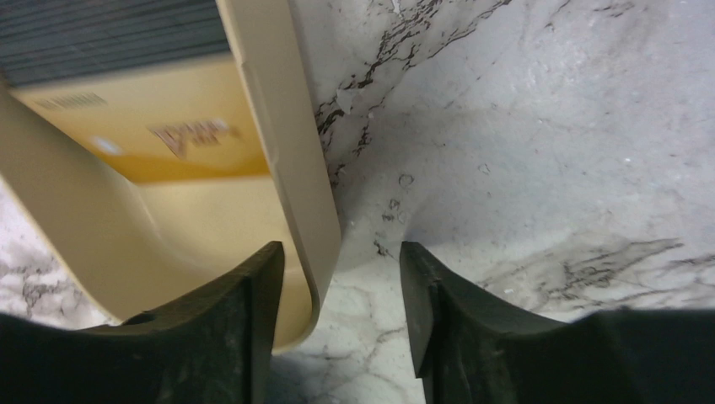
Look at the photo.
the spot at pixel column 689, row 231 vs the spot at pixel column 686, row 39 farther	The spot at pixel column 689, row 231
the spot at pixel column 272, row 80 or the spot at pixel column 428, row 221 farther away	The spot at pixel column 428, row 221
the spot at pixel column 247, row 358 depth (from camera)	9.5 centimetres
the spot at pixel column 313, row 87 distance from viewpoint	12.8 centimetres
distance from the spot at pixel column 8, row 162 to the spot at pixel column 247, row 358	10.6 centimetres
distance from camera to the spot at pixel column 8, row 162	12.0 centimetres
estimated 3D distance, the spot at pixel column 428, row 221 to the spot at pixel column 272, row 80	8.2 centimetres
